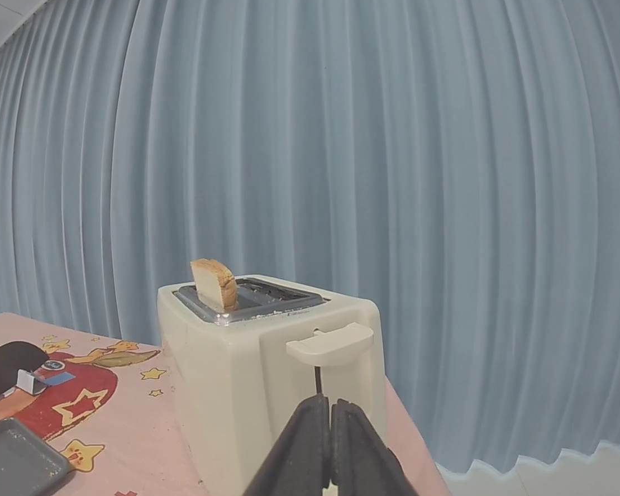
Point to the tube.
Not found.
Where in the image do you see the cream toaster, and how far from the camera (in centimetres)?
(265, 382), 14.5 cm
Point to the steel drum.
Not found.
